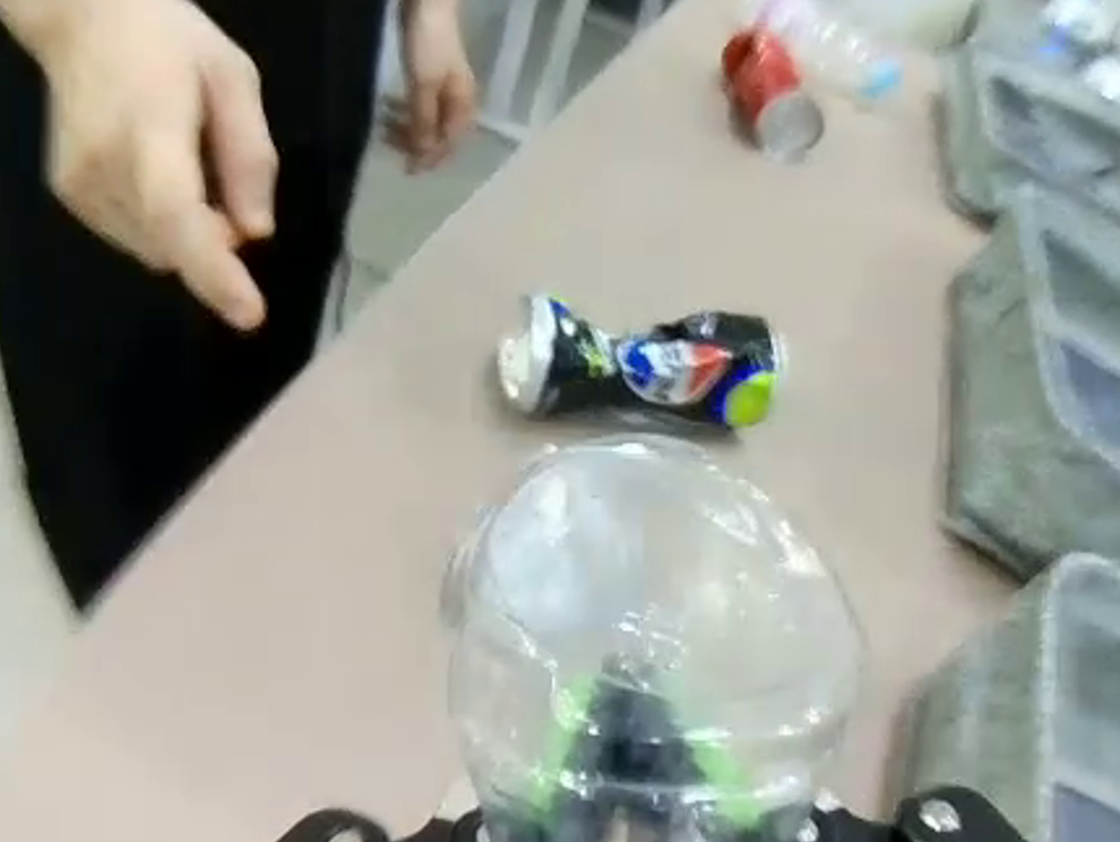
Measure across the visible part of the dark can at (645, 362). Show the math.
Actual span: about 12.1 cm
Endpoints: (498, 353), (782, 372)
Span in the image = sqrt((782 - 498)^2 + (372 - 353)^2) = 285 px
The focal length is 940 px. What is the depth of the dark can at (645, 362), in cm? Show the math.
Distance from the camera = focal length * actual span / span in the image = 940 * 12.1 / 285 = 39.9 cm
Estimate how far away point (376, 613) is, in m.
0.323
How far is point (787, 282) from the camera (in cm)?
52.8
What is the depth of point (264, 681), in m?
0.296
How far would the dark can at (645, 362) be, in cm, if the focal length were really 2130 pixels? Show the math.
Distance from the camera = focal length * actual span / span in the image = 2130 * 12.1 / 285 = 90.4 cm
